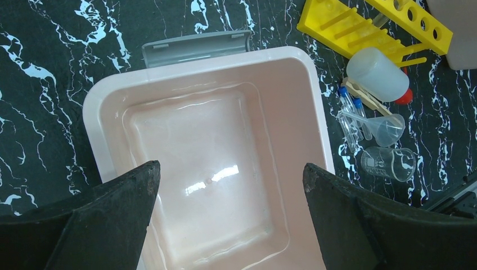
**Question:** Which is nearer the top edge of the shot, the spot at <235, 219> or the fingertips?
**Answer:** the fingertips

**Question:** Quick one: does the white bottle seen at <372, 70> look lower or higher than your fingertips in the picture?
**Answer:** higher

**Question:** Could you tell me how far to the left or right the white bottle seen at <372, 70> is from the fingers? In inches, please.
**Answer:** right: 8.9

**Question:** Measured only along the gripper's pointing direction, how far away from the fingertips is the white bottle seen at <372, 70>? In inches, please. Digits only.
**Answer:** 9.9

